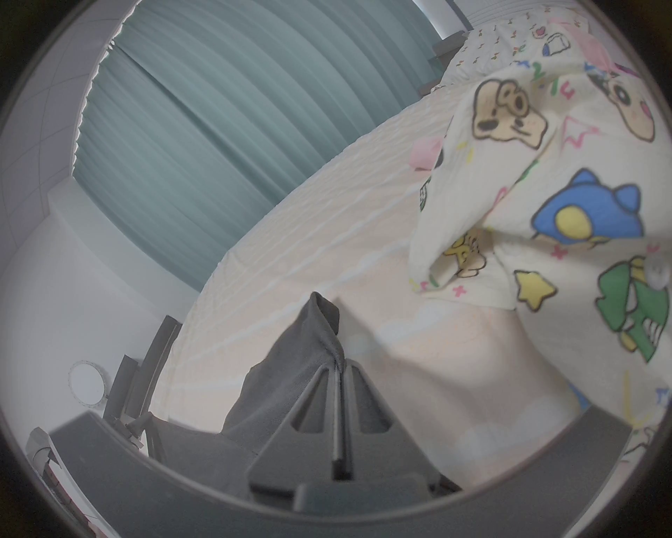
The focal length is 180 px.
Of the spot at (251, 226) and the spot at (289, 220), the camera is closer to the spot at (289, 220).
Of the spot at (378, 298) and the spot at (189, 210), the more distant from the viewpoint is the spot at (189, 210).
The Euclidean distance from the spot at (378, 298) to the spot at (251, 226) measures 1.6 m.
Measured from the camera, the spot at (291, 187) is 1.2 m away.
